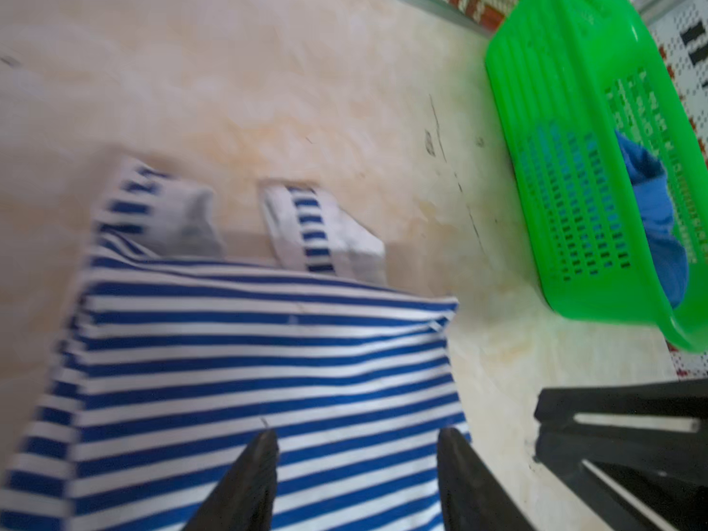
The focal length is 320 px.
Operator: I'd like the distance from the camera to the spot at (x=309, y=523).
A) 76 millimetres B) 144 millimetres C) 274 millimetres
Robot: B
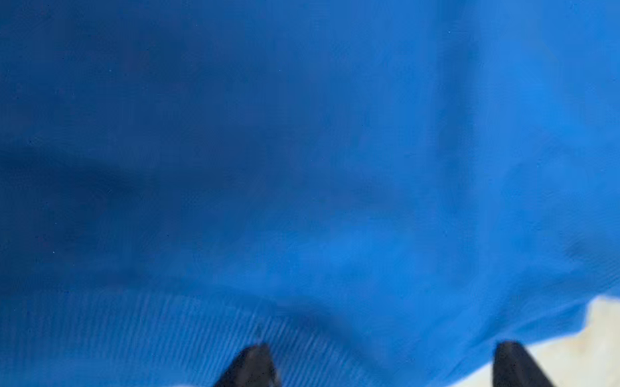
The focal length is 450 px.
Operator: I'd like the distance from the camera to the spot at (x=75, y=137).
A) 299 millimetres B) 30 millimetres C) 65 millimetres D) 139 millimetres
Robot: D
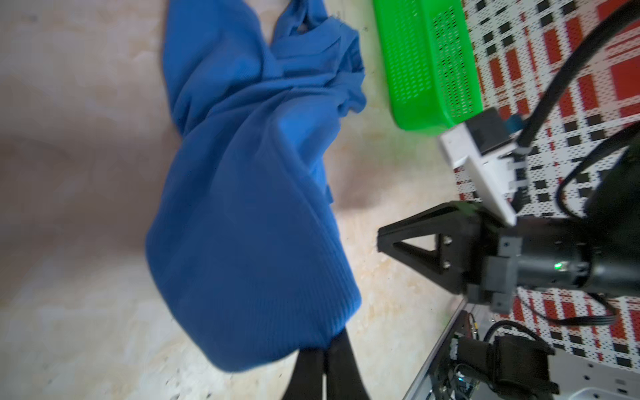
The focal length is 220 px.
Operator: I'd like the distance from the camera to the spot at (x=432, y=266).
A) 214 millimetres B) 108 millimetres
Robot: A
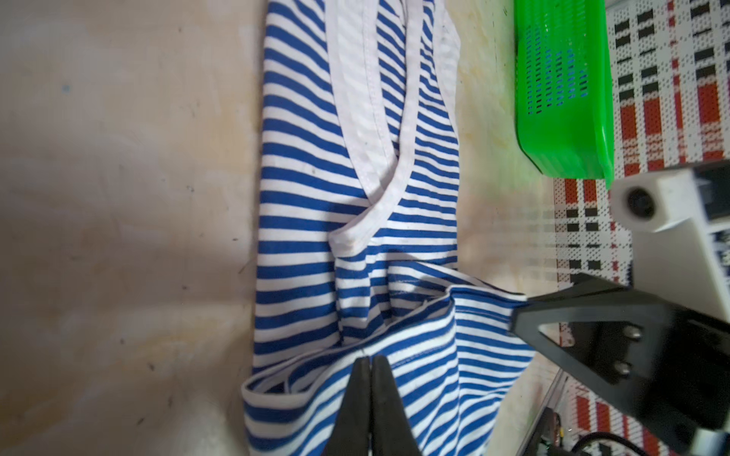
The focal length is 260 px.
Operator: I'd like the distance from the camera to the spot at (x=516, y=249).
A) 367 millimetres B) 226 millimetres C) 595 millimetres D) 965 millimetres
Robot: A
